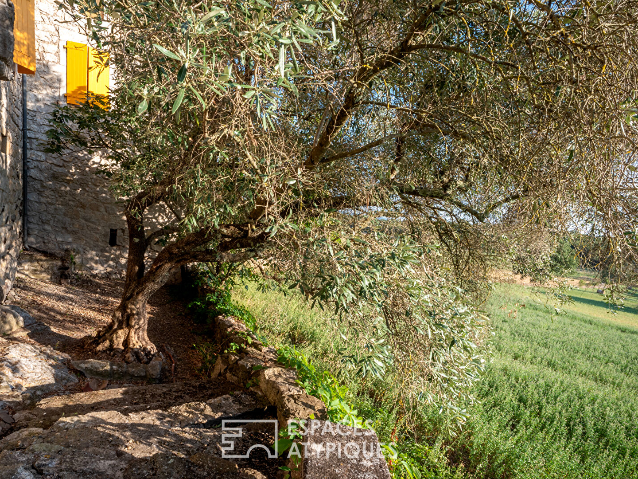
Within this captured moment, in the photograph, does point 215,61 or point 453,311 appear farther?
point 453,311

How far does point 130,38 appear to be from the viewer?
8.73 feet

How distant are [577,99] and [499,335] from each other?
32.3 feet

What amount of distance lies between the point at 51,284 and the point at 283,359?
5.85m

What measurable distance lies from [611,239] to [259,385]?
327 cm

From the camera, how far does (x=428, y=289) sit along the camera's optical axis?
10.6ft

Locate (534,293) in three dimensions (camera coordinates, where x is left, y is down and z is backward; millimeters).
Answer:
(-3210, 805, -5412)

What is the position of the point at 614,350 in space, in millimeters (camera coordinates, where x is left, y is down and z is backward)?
(-9669, 3626, -11943)

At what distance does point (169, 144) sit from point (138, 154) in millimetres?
2528

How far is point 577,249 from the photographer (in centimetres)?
272

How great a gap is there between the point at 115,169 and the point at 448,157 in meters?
5.54

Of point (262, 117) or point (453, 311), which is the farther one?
point (453, 311)

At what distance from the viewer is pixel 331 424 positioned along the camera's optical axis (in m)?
2.26

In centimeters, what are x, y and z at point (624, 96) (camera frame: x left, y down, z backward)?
(-191, -90, -228)

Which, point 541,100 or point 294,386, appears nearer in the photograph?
point 541,100

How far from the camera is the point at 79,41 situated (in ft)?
24.2

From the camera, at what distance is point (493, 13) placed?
10.6 ft

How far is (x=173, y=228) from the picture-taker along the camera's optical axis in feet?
16.4

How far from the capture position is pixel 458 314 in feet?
11.0

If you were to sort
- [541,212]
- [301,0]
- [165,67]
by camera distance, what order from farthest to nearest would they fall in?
[541,212] → [165,67] → [301,0]

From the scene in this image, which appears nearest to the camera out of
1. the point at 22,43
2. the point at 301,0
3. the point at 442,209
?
the point at 301,0

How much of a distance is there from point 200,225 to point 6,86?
4.31 metres

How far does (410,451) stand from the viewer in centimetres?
413
